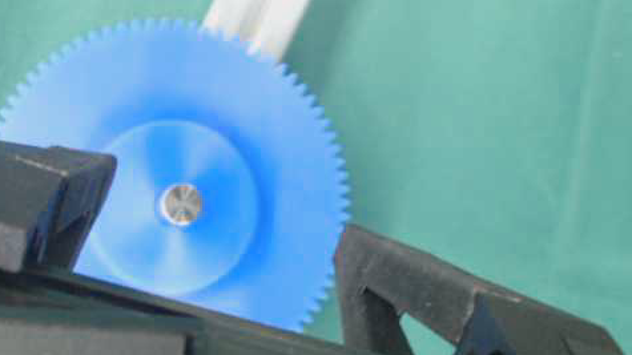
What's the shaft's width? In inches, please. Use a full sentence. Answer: To grasp the shaft, the gripper must open about 0.5 inches.
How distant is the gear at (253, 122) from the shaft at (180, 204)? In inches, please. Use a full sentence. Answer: The direct distance between the shaft and the gear works out to 1.4 inches.
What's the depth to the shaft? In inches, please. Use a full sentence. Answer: From the viewpoint of this photo, the shaft is 10.1 inches away.
